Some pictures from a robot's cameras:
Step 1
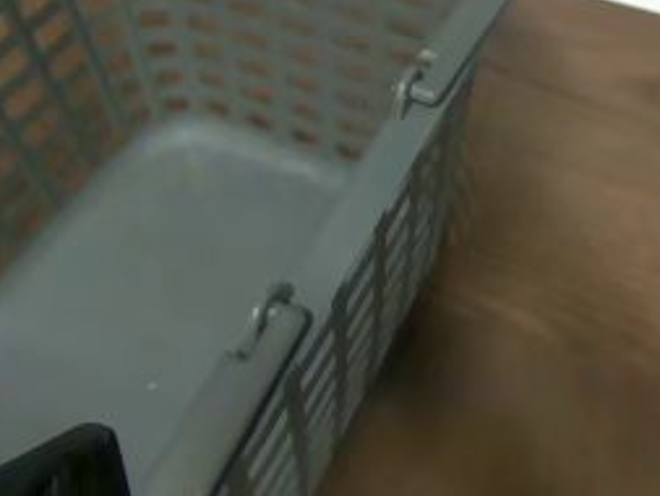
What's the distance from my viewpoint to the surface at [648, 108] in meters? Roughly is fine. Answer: 0.65 m
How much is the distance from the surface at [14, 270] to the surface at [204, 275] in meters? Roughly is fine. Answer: 0.11 m
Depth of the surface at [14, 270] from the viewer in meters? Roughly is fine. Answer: 0.58 m
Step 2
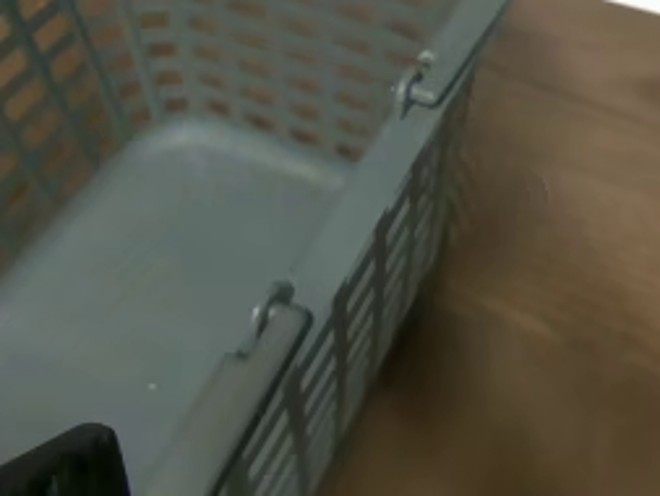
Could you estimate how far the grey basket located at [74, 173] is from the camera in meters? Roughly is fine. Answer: 0.60 m
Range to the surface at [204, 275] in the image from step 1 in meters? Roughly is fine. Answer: 0.58 m
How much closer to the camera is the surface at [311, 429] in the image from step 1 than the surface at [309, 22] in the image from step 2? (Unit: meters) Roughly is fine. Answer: 0.16 m
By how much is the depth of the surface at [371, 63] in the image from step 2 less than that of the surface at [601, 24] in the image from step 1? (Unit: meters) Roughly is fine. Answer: 0.20 m
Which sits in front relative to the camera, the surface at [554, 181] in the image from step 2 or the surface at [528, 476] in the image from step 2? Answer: the surface at [528, 476] in the image from step 2
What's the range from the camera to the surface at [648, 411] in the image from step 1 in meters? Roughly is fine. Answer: 0.51 m
